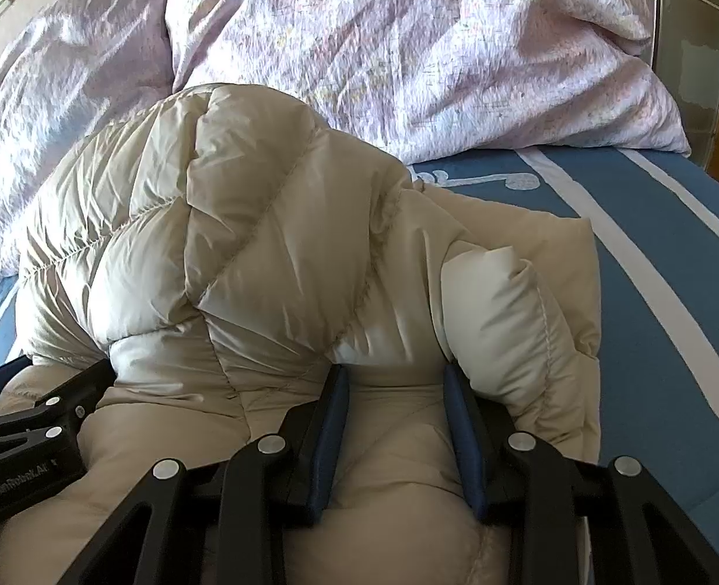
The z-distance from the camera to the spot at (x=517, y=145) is 29 cm.
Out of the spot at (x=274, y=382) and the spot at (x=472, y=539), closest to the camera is the spot at (x=472, y=539).
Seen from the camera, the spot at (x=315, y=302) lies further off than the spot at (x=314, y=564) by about 4 cm.
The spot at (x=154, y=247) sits 10 cm from the camera.
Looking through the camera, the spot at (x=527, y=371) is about 8 cm away.
